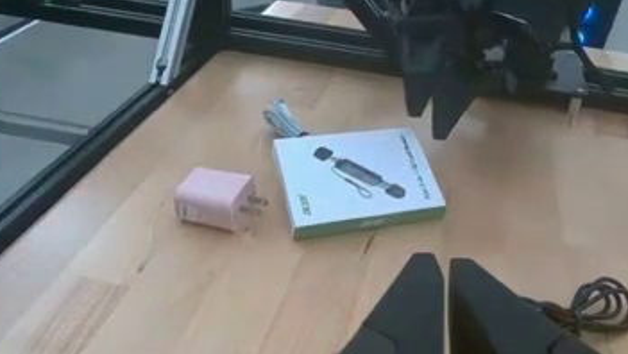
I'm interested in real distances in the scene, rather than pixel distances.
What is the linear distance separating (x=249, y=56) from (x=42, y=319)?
15.83 inches

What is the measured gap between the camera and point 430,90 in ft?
1.503

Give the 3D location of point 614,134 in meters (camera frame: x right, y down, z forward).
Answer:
(0.308, -0.044, 0.561)

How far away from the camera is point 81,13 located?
2.383 feet

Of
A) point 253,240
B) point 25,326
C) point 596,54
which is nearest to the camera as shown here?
point 25,326

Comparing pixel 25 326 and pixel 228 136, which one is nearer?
pixel 25 326

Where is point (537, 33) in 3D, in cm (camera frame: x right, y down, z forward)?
(17.7, -11.5, 44.5)

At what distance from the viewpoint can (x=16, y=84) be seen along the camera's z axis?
250.1 centimetres

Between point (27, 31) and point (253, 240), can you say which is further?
point (27, 31)

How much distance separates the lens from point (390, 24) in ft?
2.100

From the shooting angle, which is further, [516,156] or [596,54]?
[596,54]

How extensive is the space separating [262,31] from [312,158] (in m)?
0.298

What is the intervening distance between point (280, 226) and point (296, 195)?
0.083ft

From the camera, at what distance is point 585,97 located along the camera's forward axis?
23.64 inches

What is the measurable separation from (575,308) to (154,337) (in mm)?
254

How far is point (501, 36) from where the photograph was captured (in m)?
0.472

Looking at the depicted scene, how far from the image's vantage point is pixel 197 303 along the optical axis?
36.8cm

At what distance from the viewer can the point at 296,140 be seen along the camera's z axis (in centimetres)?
46.4

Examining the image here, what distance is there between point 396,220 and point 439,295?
1.142ft

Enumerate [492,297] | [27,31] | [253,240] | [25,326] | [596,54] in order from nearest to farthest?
[492,297]
[25,326]
[253,240]
[596,54]
[27,31]

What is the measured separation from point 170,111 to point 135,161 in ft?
0.286

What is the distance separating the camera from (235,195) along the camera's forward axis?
416 millimetres

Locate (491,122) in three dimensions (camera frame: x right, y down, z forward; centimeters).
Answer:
(18.0, -5.6, 57.4)
